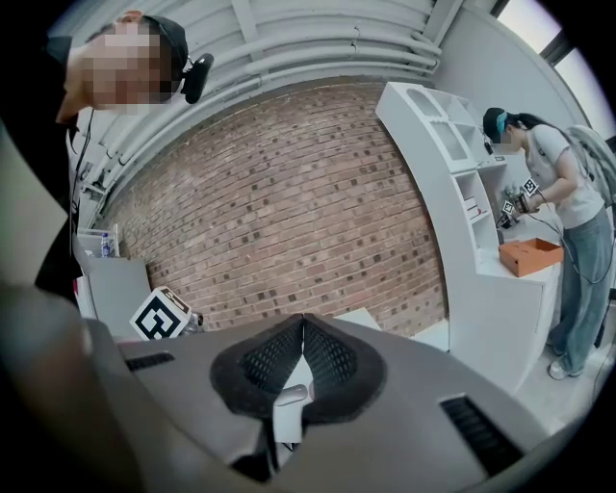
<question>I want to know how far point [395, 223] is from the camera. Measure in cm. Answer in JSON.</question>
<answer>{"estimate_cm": 79.1}</answer>
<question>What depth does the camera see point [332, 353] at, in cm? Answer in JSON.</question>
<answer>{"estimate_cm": 7.1}</answer>
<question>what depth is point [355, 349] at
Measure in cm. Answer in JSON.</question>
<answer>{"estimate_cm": 6.0}</answer>
